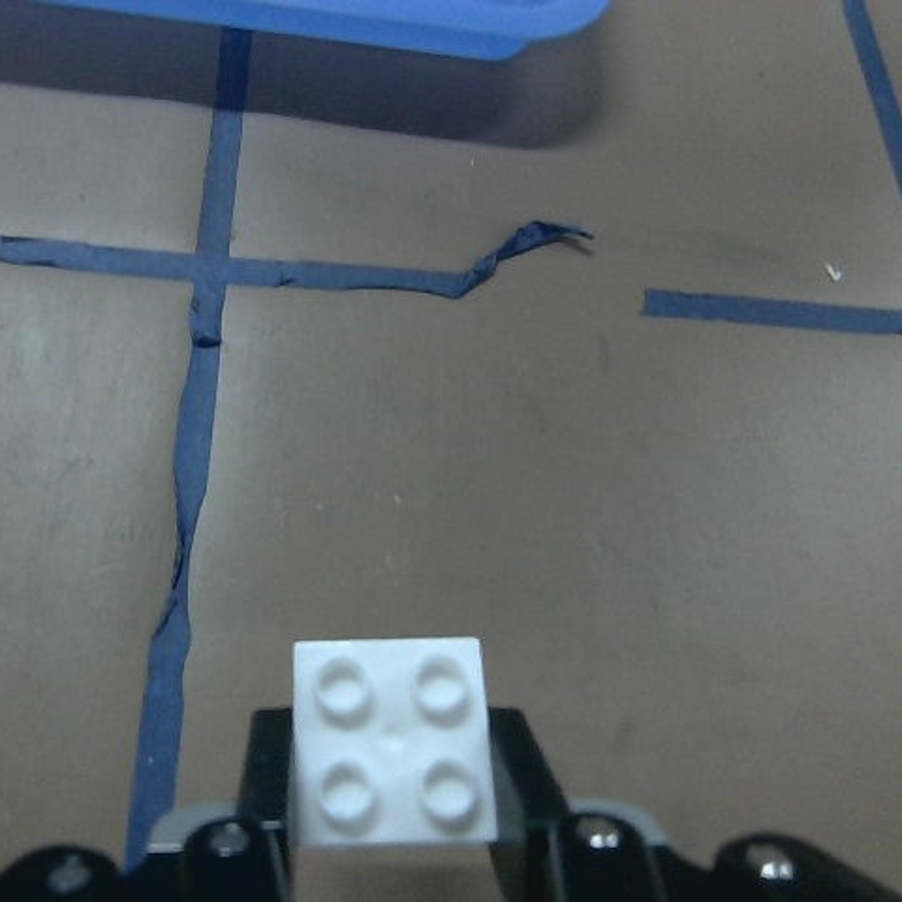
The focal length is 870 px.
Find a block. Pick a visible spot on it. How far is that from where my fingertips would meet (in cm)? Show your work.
Where the fingertips would meet: at (389, 772), depth ≈ 16.0 cm
Block: at (391, 741), depth ≈ 13.7 cm
Forward = object depth − fingertip depth = 13.7 − 16.0 = -2.3 cm
Right of the fingertips ≈ -0.1 cm
Down from the fingertips ≈ -1.3 cm
Straight-line distance = √(forward² + right² + down²) = √((-2.3)² + (-0.1)² + (-1.3)²) = 2.6 cm
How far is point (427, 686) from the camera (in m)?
0.14
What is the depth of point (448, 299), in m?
0.27
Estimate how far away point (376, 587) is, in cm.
22.9
